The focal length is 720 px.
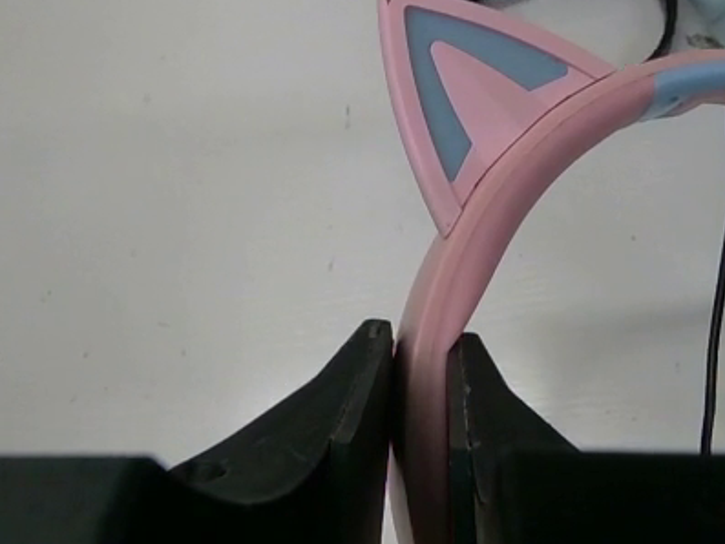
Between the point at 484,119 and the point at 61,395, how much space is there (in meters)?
0.42

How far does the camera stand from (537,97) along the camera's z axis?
0.14m

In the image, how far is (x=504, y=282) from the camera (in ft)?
1.39

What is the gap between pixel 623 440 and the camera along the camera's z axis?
1.253ft

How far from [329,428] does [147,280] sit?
1.386ft

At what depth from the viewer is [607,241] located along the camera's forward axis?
16.20 inches

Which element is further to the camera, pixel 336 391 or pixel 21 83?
pixel 21 83

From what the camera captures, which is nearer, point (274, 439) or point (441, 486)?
point (274, 439)

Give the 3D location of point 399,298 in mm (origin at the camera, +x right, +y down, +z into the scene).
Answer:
(23, 16, 440)

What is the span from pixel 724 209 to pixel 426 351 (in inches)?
13.24

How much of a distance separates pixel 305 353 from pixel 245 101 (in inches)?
7.25

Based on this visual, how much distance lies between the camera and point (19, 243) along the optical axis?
0.53 m

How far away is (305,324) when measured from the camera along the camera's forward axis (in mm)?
453

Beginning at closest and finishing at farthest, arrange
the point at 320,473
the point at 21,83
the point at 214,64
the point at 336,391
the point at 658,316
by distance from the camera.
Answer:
the point at 320,473 → the point at 336,391 → the point at 658,316 → the point at 214,64 → the point at 21,83

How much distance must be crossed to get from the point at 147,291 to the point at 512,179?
39.4 cm

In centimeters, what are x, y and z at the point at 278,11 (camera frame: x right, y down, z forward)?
(-5.9, -18.6, 52.0)

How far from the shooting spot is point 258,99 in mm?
505

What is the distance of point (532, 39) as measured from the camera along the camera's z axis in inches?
5.66

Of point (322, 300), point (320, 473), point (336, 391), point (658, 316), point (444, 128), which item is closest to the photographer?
point (320, 473)

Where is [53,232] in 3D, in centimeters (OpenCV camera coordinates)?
(-21.2, -2.7, 52.3)

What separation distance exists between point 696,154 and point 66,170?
1.401 feet

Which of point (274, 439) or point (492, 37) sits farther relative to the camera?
point (492, 37)

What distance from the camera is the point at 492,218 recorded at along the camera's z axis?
13.5cm
